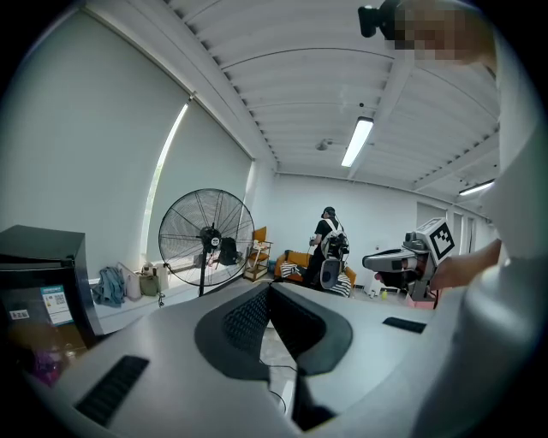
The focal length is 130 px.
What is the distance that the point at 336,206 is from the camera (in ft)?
9.918

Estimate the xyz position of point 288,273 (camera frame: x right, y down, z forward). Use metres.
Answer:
(0.348, 1.105, 2.583)

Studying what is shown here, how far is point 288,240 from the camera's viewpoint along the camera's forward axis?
3.259 m

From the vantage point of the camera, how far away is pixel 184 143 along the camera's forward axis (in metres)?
1.156

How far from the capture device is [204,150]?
1435 millimetres

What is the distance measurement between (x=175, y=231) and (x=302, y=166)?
3266 millimetres

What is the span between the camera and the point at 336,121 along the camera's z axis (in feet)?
5.018

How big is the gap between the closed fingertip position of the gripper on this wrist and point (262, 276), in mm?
2943

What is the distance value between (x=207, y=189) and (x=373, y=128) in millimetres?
2116

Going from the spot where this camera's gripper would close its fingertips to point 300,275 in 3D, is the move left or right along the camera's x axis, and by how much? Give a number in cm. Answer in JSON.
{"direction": "right", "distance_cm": 58.6}

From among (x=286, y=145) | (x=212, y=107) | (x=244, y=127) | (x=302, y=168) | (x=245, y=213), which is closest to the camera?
(x=245, y=213)

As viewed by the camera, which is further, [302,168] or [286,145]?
[302,168]

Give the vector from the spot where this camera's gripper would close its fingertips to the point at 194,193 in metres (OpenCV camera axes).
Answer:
(-0.527, -0.236, 0.685)

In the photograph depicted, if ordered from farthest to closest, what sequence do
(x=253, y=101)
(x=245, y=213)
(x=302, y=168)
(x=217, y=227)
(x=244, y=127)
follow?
1. (x=302, y=168)
2. (x=244, y=127)
3. (x=253, y=101)
4. (x=245, y=213)
5. (x=217, y=227)

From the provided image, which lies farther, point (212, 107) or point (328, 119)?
point (328, 119)

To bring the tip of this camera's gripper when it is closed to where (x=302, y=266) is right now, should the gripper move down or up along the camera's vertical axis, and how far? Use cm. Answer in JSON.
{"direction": "down", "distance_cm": 101.2}

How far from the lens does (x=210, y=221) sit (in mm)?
942

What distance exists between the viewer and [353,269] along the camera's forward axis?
9.133ft

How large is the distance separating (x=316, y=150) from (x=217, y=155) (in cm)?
194.2

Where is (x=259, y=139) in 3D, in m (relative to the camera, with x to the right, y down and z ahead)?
(-0.215, -1.508, 2.180)

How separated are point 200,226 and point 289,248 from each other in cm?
263.8

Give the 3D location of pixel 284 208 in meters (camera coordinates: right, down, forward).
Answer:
(0.345, -0.321, 3.351)

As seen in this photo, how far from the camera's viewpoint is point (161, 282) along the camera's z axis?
3.142 feet

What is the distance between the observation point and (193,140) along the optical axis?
124.9cm

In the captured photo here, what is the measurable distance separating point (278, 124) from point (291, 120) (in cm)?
24.8

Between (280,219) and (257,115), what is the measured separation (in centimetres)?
237.0

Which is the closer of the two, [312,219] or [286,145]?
[286,145]
